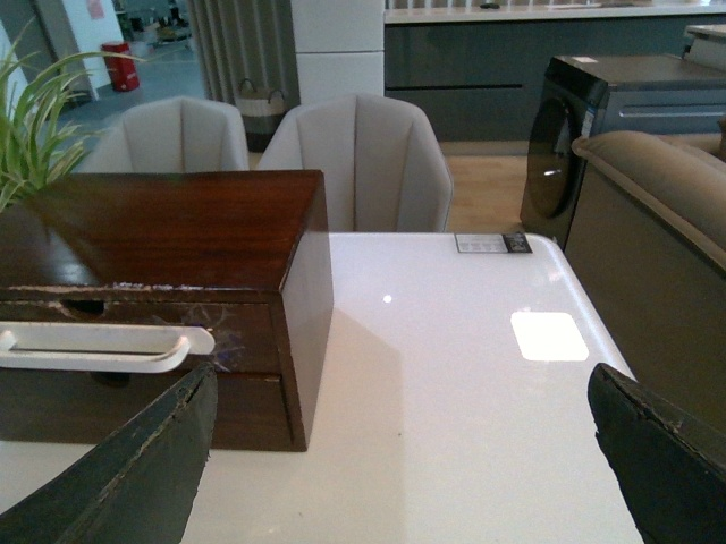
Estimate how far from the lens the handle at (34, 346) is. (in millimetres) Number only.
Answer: 379
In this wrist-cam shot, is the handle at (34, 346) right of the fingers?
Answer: no
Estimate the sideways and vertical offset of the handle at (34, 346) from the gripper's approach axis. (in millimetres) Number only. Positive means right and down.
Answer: (-287, 171)
